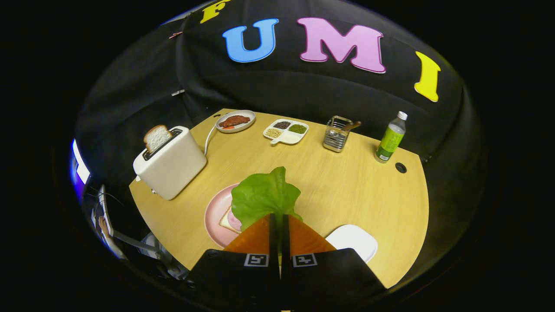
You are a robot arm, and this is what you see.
**Question:** In this picture, how far from the camera is the leafy greens at (264, 197), in cm?
**Answer:** Roughly 15.3 cm

**Question:** In three-dimensional space, how far apart are the white toaster at (170, 162) and the green bottle at (391, 137), in cm?
**Answer:** Roughly 67.2 cm

**Question:** Can you tell how far the divided dish at (286, 130) is from the camera, in cm?
**Answer:** Roughly 56.2 cm

**Question:** Straight-line distance, the wooden table at (347, 190) to the leafy greens at (264, 197), in cm?
**Answer:** Roughly 29.2 cm

**Question:** Where along the depth axis is the pink plate at (214, 208), counting from the camera, in cm?
**Answer:** Roughly 30.6 cm

**Question:** What's the z-distance of the white toaster at (170, 162) from the camera, in cm?
**Answer:** Roughly 31.1 cm

**Question:** Seen from the camera, which is farther off, the point at (352, 228) or the metal rack at (337, 133)?
**Answer:** The metal rack at (337, 133)

